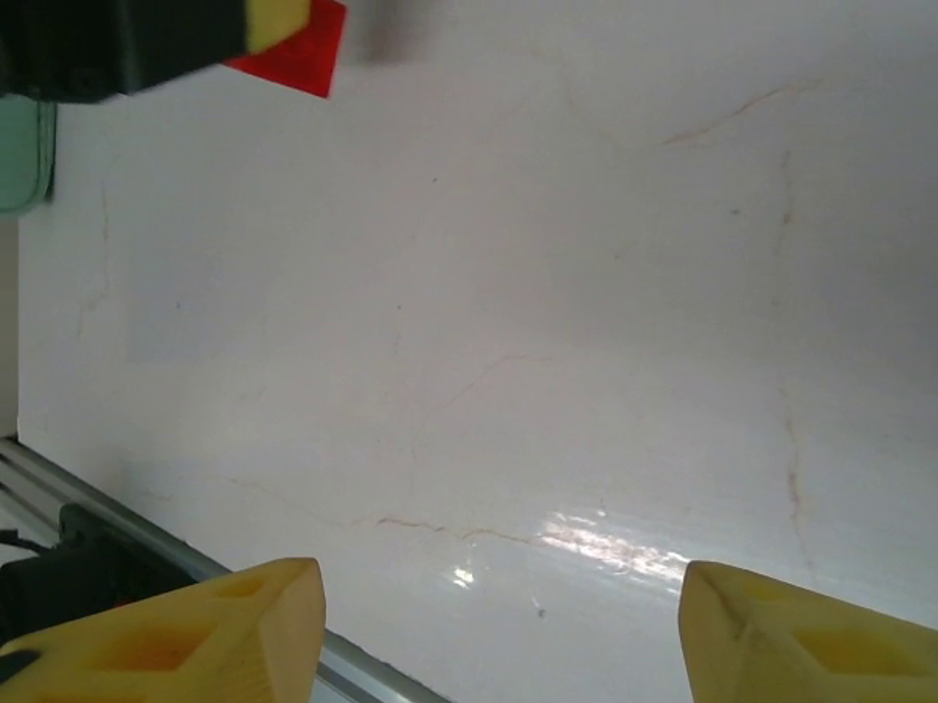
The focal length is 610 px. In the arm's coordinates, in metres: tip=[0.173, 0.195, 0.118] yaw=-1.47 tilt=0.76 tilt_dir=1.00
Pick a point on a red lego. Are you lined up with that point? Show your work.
Red lego: pixel (295, 55)
Going straight down, the gripper lands at: (719, 481)
Offset right in the picture ≈ -0.131 m
Offset up in the picture ≈ 0.143 m
Picture right, in the arm's axes = (cos(yaw), sin(yaw)) = (cos(-1.47), sin(-1.47)) = (0.101, -0.995)
Picture up, in the arm's axes = (-sin(yaw), cos(yaw)) = (0.995, 0.101)
Move = offset right × picture right + offset up × picture up = -0.131 × (0.101, -0.995) + 0.143 × (0.995, 0.101) = (0.129, 0.145) m
Goal = tip + move = (0.173, 0.195) + (0.129, 0.145) = (0.302, 0.340) m
Length of the move = √(0.129² + 0.145²) = 0.194 m
Lined up (within 0.02 m)? 0.194 ≥ 0.02, so no
